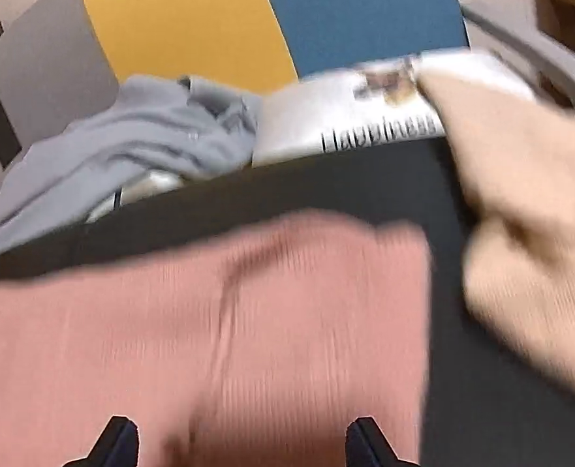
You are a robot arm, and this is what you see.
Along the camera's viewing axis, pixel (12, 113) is 89.3 cm out.
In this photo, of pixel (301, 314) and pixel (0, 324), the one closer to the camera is pixel (301, 314).
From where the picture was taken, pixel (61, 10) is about 74.8 cm away.
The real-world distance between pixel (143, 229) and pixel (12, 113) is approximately 88.9 cm.
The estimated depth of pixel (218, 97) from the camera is 75.4 cm.
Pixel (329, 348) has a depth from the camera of 18.5 cm.
